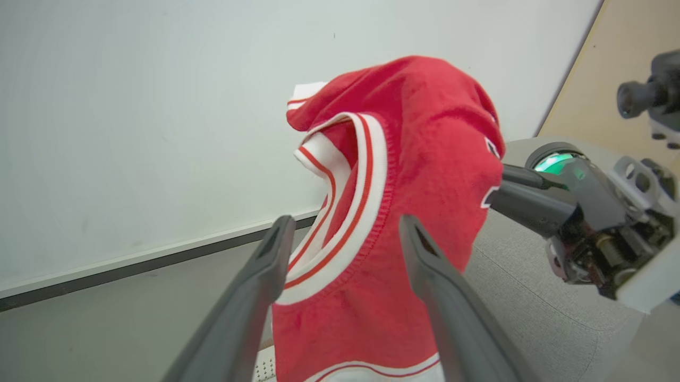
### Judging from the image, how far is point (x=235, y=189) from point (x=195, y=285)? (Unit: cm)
29.4 cm.

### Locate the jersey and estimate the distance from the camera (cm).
(x=415, y=159), 13.6 cm

